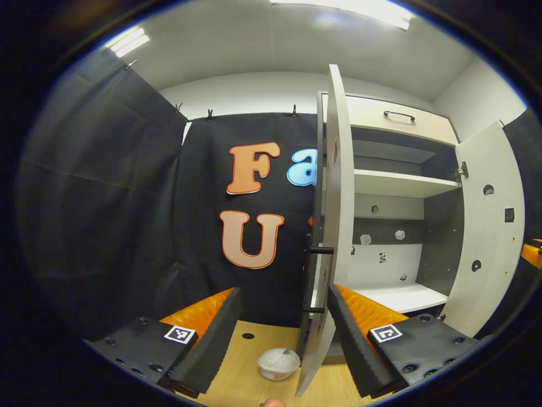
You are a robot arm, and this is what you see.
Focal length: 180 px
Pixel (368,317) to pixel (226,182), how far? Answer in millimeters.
Around 288 mm, point to point.
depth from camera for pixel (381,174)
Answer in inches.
Around 9.6 in.
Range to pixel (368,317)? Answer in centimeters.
Somewhere near 6.9 cm.
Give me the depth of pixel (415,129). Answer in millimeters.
Pixel (415,129) sits about 245 mm away.
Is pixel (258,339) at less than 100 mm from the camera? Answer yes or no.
No
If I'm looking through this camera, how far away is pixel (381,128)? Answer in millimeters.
262 mm, roughly.
